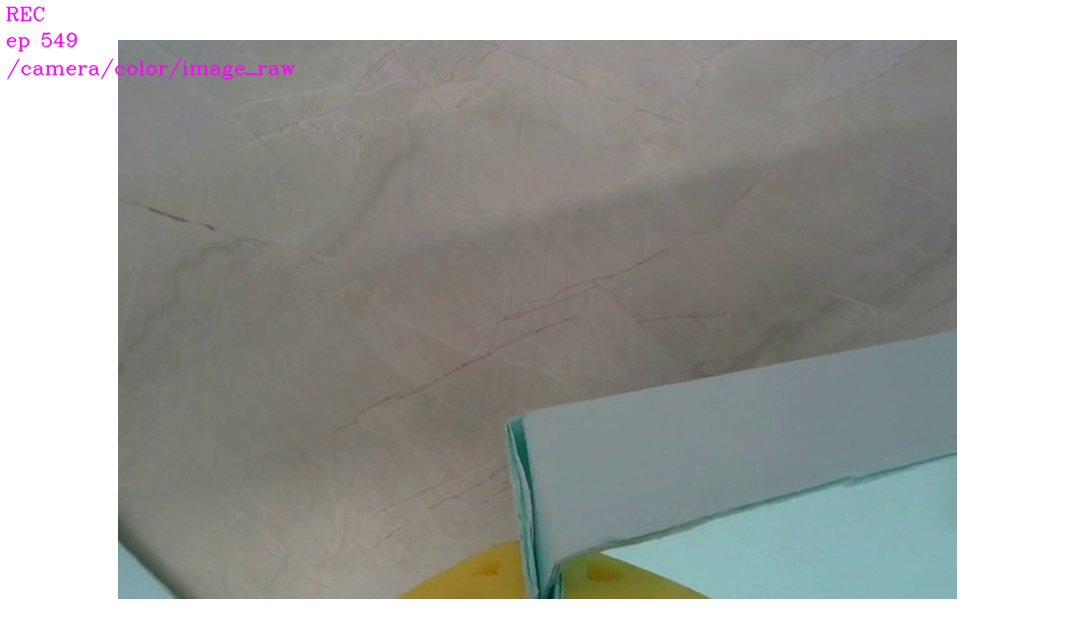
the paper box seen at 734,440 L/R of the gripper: Right
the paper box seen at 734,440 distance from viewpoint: 7.7cm
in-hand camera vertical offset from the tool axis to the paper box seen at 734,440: 3.0cm up
